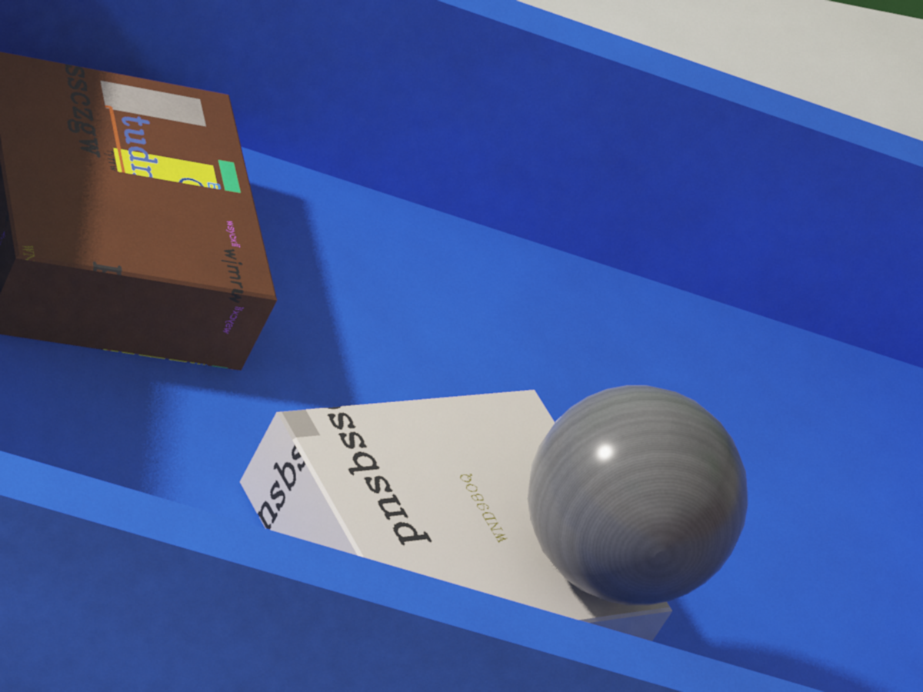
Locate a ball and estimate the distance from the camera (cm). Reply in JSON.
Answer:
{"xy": [638, 495], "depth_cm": 81.4}

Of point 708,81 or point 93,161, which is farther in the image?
point 708,81

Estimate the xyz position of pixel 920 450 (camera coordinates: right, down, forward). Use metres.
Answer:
(0.141, 0.032, 1.005)

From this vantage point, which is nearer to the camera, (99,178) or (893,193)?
(99,178)

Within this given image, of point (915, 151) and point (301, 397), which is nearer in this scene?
point (301, 397)

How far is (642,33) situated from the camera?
1.117 metres

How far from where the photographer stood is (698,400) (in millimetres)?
978

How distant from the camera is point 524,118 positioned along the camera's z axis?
96.9 cm

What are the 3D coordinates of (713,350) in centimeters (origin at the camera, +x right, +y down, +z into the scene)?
(7.7, 0.2, 99.8)

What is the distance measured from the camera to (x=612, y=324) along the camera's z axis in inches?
38.87

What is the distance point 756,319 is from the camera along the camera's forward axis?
1019mm

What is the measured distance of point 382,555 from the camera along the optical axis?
0.829 m

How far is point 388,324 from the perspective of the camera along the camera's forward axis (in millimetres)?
944

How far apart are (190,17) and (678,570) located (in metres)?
0.236

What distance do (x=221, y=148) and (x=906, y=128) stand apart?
315mm

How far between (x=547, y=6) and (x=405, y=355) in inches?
8.25

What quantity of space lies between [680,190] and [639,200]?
13mm

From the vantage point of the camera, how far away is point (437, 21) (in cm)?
94.5
